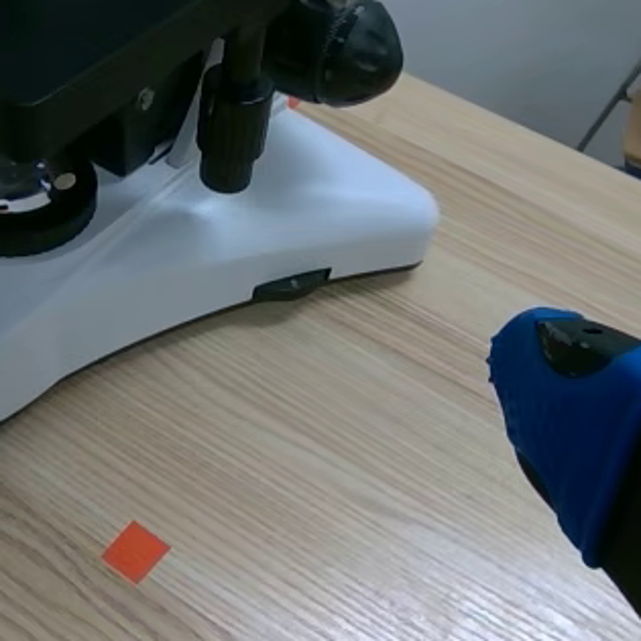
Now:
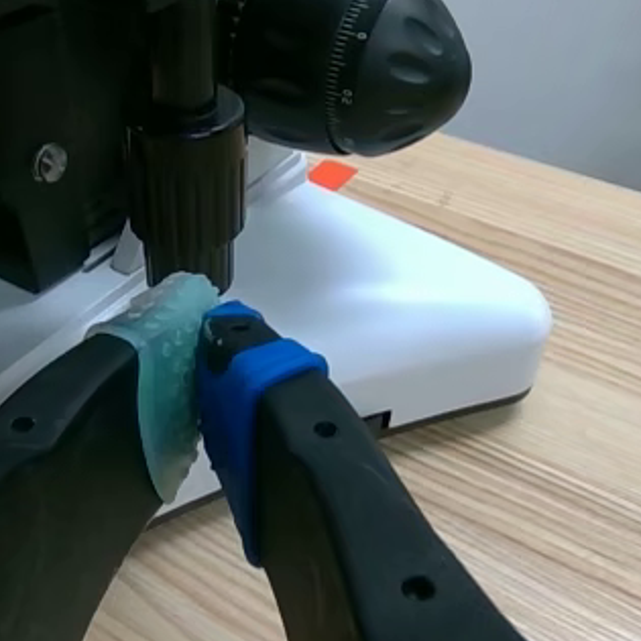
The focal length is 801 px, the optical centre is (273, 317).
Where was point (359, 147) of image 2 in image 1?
[329, 102]
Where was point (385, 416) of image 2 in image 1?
[327, 271]
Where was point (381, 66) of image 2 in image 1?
[350, 58]
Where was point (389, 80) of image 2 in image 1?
[354, 67]
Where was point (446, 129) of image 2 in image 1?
hidden
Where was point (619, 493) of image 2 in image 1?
[468, 331]
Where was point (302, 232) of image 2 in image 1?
[282, 145]
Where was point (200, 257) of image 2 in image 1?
[237, 167]
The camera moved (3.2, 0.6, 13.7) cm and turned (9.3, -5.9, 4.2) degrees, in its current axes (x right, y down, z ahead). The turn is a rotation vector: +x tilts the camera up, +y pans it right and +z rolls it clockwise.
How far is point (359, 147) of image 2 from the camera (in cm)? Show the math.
In image 1: (329, 102)
Lens distortion: small
Without the rotation = (329, 102) rotated by (-9.3, 5.9, -4.2) degrees = (399, 229)
Shift in y = 229 - 147 = 82 px
Pixels from centre = 229 - 317 = -88 px
Depth = (focal length * move down - pixels from centre * move ahead) / shift = (801 * 0.6 - (-88) * 13.7) / 82 = (480.6 - (-1205.6)) / 82 = 1686.2 / 82 = 20.6 cm
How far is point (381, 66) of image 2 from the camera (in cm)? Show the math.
In image 1: (350, 58)
Lens distortion: small
Without the rotation = (350, 58) rotated by (-9.3, 5.9, -4.2) degrees = (416, 185)
Shift in y = 185 - 66 = 119 px
Pixels from centre = 185 - 317 = -132 px
Depth = (focal length * move down - pixels from centre * move ahead) / shift = (801 * 0.6 - (-132) * 13.7) / 119 = (480.6 - (-1808.4)) / 119 = 2289 / 119 = 19.2 cm
